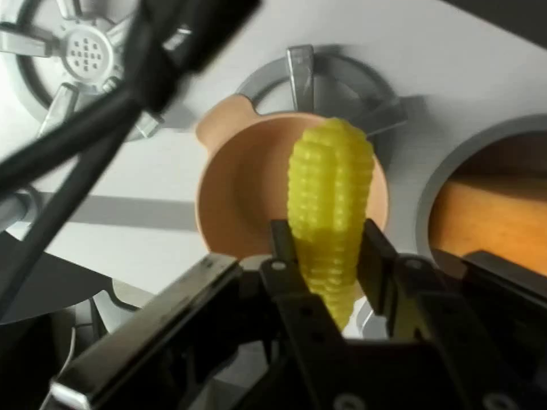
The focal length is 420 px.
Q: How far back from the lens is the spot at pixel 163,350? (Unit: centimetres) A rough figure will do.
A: 9 centimetres
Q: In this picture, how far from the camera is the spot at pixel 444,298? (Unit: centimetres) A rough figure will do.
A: 10 centimetres
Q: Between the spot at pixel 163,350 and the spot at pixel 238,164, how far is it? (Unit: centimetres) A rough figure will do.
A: 20 centimetres
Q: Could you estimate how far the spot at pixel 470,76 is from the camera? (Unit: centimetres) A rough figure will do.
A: 30 centimetres
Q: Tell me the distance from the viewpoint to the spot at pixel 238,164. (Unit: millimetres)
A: 283 millimetres
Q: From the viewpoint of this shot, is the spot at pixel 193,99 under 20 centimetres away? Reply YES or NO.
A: NO
